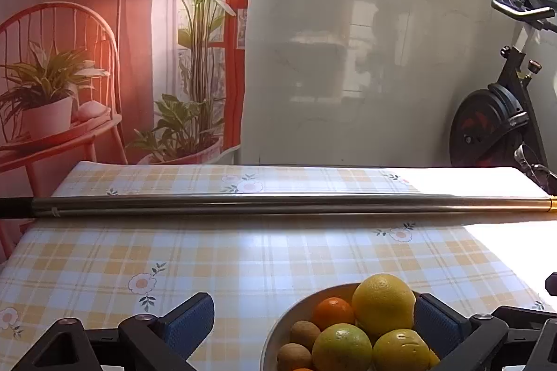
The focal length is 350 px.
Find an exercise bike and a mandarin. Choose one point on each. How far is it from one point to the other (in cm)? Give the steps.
Exercise bike: at (520, 124), depth ≈ 108.1 cm
Mandarin: at (333, 313), depth ≈ 29.0 cm
Gap in the image plane ≈ 84.8 cm
Depth gap = 108.1 - 29.0 = 79.1 cm
Distance = sqrt(gap in the image plane^2 + depth gap^2) = sqrt(84.8^2 + 79.1^2) = 116.0 cm
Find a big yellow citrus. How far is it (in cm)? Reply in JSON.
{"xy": [382, 303], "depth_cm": 28.4}
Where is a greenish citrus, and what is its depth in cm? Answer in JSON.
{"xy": [341, 353], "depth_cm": 24.4}
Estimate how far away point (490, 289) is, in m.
0.37
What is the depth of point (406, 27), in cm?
134.1
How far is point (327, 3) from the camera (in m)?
1.24
